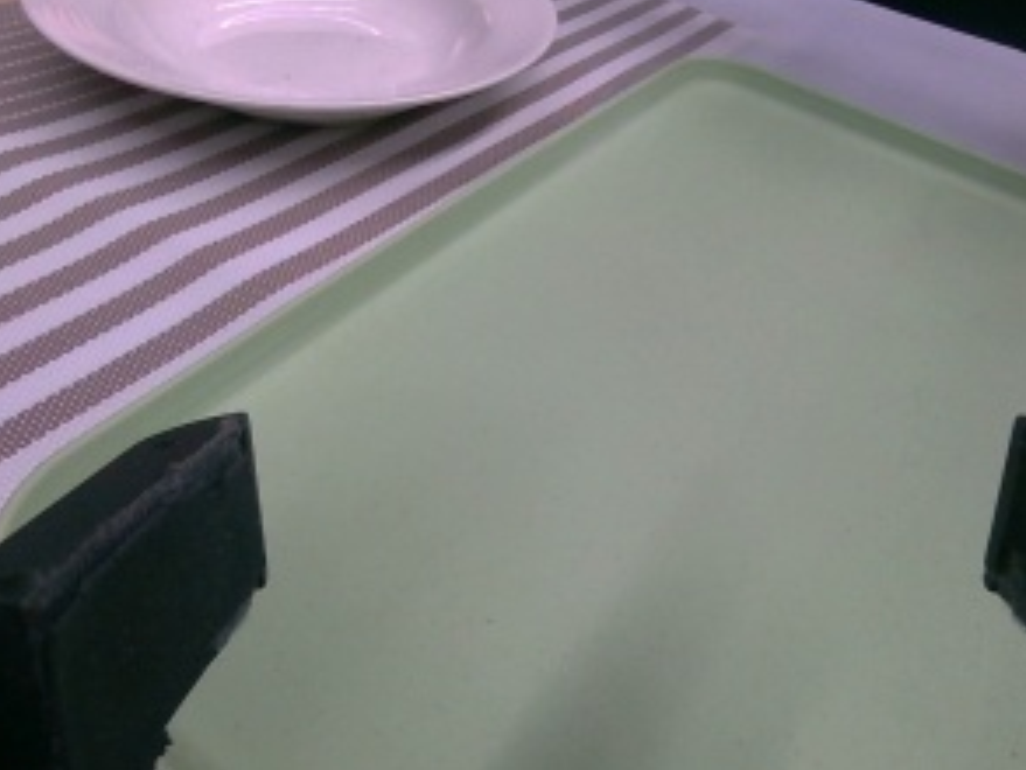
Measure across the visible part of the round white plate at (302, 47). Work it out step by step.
Actual size ≈ 17.6 cm
Edges: (61, 47), (544, 47)
Apparent size = 544 - 61 = 483 px
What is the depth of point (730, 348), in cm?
24.9
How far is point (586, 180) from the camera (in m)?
0.305
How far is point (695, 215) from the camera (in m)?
0.300
